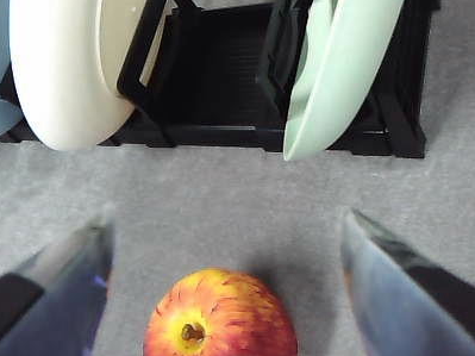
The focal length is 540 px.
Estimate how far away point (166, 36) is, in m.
0.420
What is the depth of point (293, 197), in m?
0.336
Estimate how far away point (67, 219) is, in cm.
41.1
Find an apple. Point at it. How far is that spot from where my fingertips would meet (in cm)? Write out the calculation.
Where the fingertips would meet: at (229, 223), depth ≈ 13.4 cm
Apple: at (218, 337), depth ≈ 24.7 cm
Forward = object depth - fingertip depth = 24.7 - 13.4 = 11.3 cm
Right of the fingertips ≈ -0.5 cm
Down from the fingertips ≈ 7.4 cm
Distance = √(forward² + right² + down²) = √(11.3² + (-0.5)² + 7.4²) = 13.5 cm
